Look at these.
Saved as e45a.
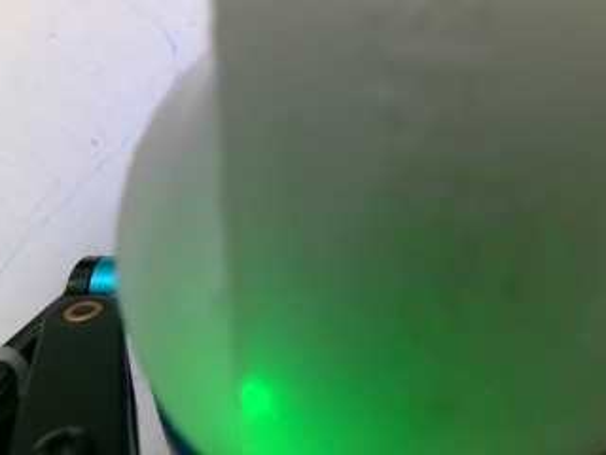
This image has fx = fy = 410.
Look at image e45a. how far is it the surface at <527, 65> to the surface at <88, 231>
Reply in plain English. Approximately 25.7 cm.
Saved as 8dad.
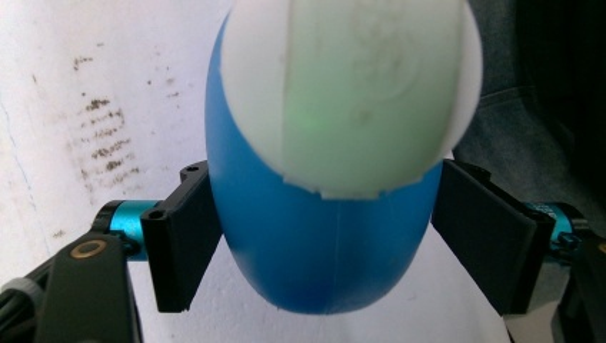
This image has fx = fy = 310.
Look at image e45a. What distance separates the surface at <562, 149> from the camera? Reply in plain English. Close to 22.4 cm.
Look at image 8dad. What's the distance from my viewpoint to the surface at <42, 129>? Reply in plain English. Around 22.0 cm.
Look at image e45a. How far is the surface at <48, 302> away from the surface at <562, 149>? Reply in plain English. 28.4 cm
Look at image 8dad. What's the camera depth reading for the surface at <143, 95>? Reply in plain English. I'd estimate 22.4 cm.
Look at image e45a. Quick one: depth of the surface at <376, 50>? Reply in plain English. The camera is 23.4 cm from the surface at <376, 50>.
